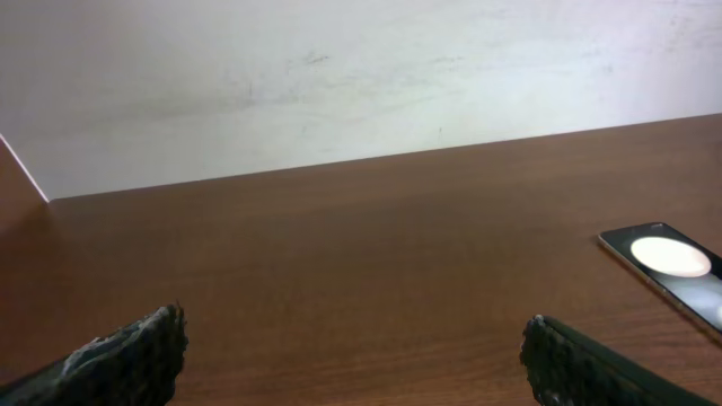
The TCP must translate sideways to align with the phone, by 277 millimetres right.
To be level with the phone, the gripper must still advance 197 millimetres.
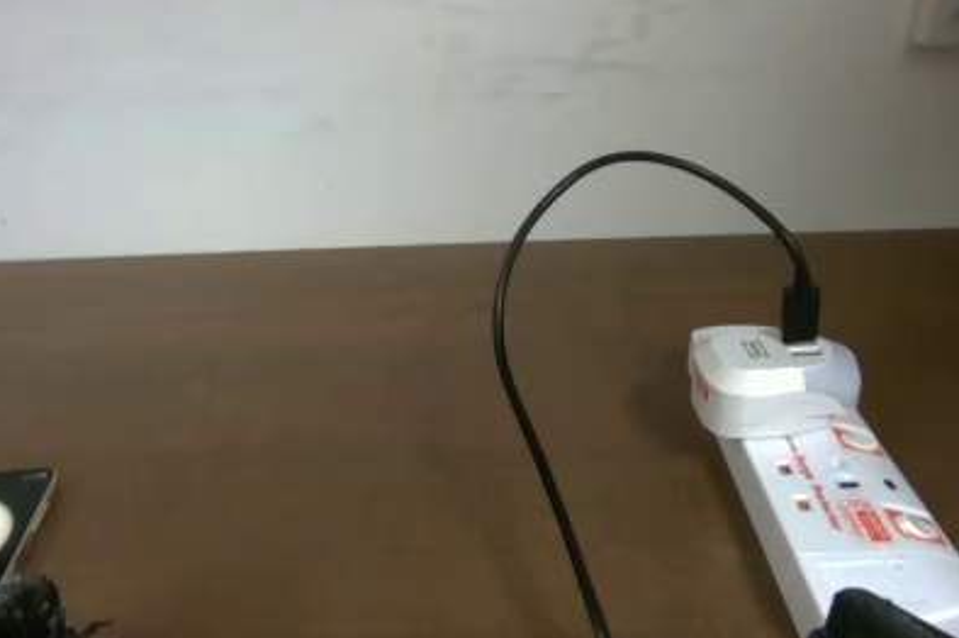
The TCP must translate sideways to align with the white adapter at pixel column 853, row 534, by 153 millimetres right.
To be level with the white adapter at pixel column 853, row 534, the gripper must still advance 170 millimetres.
